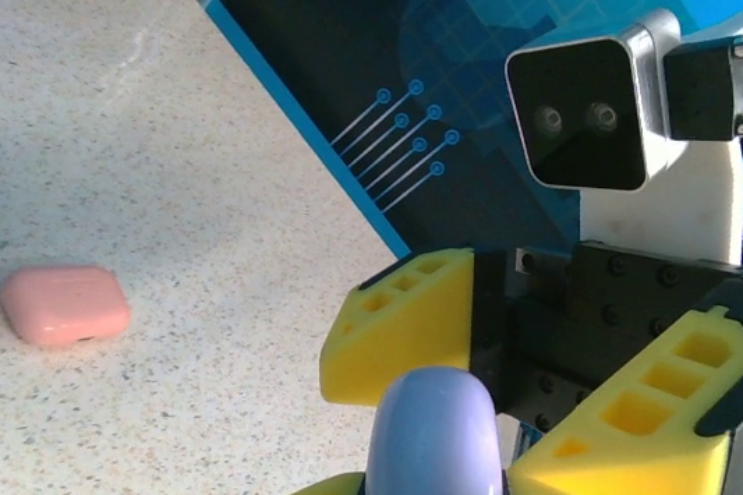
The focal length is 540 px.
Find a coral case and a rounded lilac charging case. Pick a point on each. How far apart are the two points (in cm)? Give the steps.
Coral case: pixel (63, 304), depth ≈ 28.5 cm
Rounded lilac charging case: pixel (432, 491), depth ≈ 7.0 cm
Gap in the image plane ≈ 19.6 cm
Depth gap = 28.5 − 7.0 = 21.5 cm
Straight-line distance = √(gap in the image plane² + depth gap²) = √(19.6² + 21.5²) = 29.1 cm
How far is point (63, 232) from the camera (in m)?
0.331
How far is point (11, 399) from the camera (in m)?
0.262
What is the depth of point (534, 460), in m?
0.096
